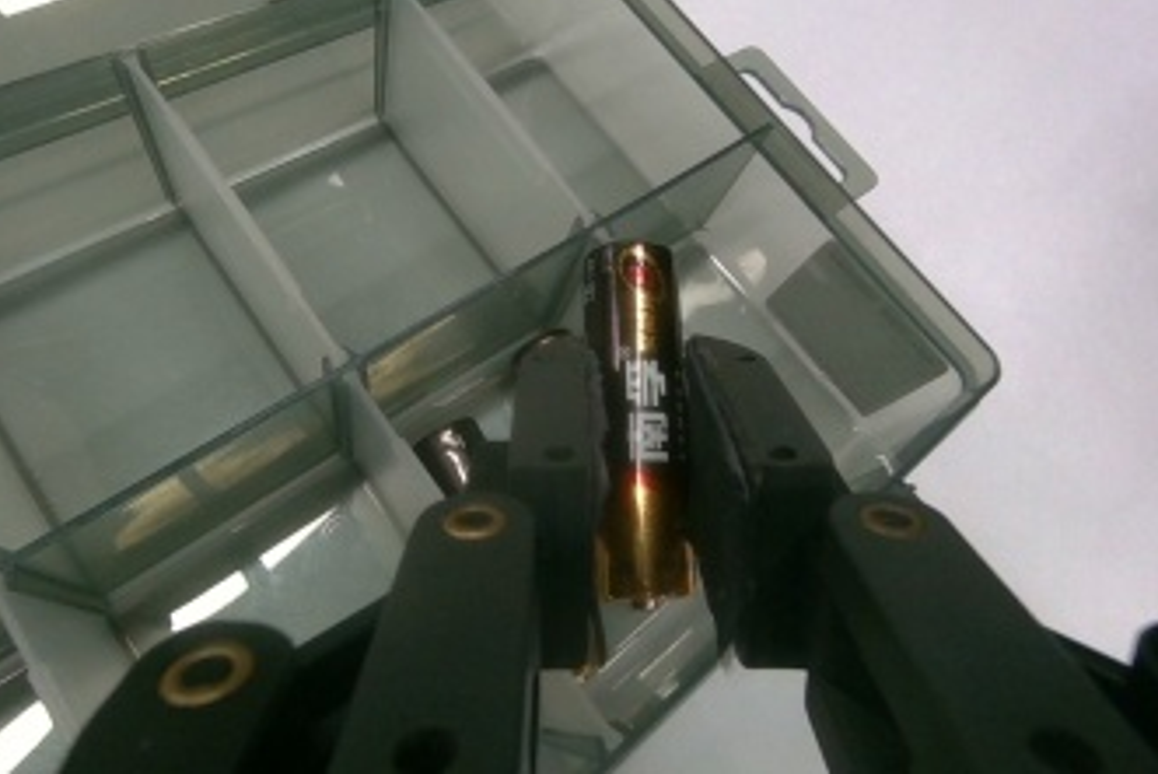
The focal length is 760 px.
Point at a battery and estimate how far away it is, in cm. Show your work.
Pixel: (631, 323)
Endpoints: (628, 242), (648, 606)
Size in pixels = √((648 - 628)² + (606 - 242)²) = 365 px
Actual size ≈ 4.3 cm
Depth = focal length · actual size / size in pixels = 760 · 4.3 / 365 = 9.0 cm
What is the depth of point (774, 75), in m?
0.169
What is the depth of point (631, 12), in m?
0.163
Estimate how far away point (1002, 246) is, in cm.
21.1
